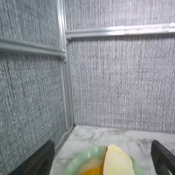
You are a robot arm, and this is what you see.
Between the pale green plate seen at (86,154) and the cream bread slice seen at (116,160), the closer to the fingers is the cream bread slice.
